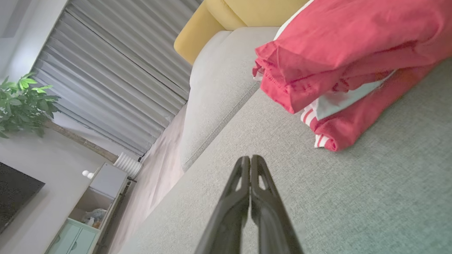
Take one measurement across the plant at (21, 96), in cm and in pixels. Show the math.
True size ≈ 64.4 cm
Edge pixels: (21, 77), (23, 129)
Size in the image = sqrt((23 - 21)^2 + (129 - 77)^2) = 52 px
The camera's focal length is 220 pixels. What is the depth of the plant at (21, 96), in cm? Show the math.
Distance from the camera = focal length * true size / size in the image = 220 * 64.4 / 52 = 272.5 cm
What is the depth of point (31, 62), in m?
2.933
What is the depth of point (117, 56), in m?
3.188
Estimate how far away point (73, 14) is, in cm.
286.0
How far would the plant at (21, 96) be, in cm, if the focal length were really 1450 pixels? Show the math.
Distance from the camera = focal length * true size / size in the image = 1450 * 64.4 / 52 = 1795.8 cm
